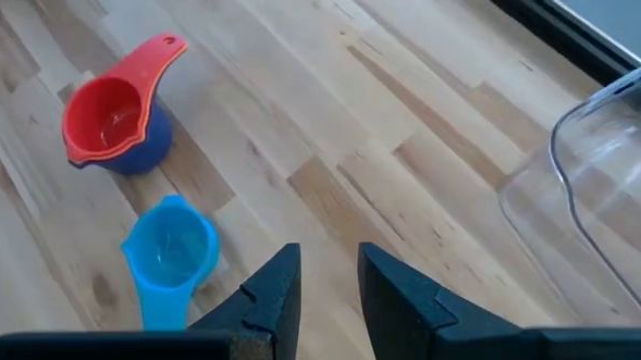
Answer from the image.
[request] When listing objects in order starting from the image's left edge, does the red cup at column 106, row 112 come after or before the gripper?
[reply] Before.
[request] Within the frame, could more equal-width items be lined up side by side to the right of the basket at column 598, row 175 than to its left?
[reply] No.
